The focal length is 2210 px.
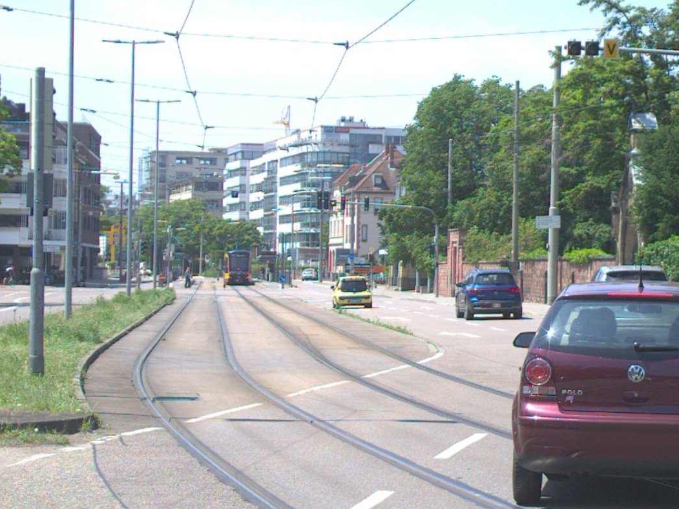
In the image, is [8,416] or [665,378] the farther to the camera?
[8,416]

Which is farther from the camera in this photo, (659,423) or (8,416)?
(8,416)

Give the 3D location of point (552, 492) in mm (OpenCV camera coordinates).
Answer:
(1342, 1493, 13923)

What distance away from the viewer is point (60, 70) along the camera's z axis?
84.7ft

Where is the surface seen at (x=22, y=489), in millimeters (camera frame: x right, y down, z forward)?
(-2121, 1566, 14892)

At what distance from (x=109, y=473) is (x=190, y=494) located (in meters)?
1.59

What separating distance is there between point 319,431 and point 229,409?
308cm

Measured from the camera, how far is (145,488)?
15.1 m

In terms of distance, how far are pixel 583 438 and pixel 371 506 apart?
1521mm

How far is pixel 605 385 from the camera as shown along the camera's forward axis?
13.4 metres

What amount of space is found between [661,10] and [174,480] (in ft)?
203

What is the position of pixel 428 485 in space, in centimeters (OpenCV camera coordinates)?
(63, 163, 1566)

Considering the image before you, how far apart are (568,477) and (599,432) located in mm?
348

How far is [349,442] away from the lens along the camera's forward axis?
1924 centimetres

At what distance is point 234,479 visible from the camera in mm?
15807

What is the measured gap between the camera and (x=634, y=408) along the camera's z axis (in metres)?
13.4

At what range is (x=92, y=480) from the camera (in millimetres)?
15577

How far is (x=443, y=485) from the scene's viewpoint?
15.7m

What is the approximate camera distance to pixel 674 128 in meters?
71.1

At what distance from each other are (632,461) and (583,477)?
0.34 meters
